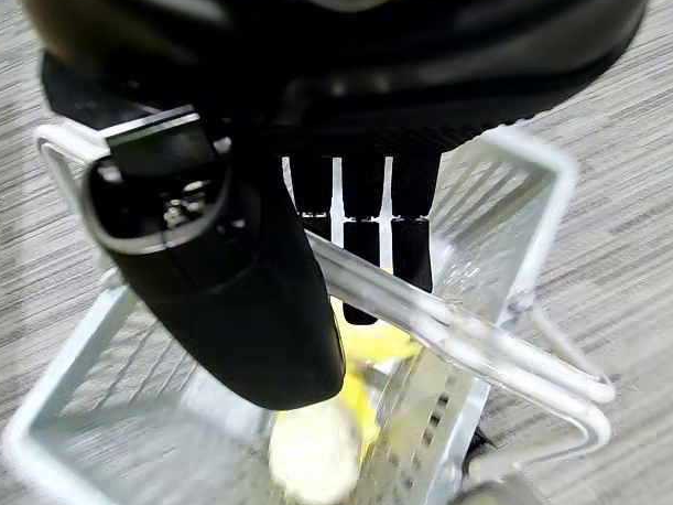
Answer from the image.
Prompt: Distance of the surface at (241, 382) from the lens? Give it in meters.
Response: 0.080

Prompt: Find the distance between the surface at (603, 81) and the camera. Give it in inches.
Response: 32.2

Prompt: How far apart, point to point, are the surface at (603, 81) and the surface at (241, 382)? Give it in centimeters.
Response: 109.4

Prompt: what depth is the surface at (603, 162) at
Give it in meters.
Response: 0.722

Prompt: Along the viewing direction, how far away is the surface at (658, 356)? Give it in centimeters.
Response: 55.3

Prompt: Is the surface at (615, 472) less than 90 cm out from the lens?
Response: Yes.

